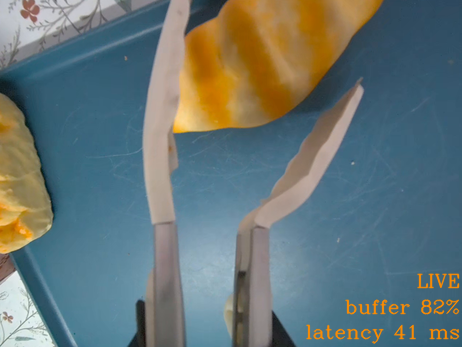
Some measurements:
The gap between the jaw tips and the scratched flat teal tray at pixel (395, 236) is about 13.6 centimetres.
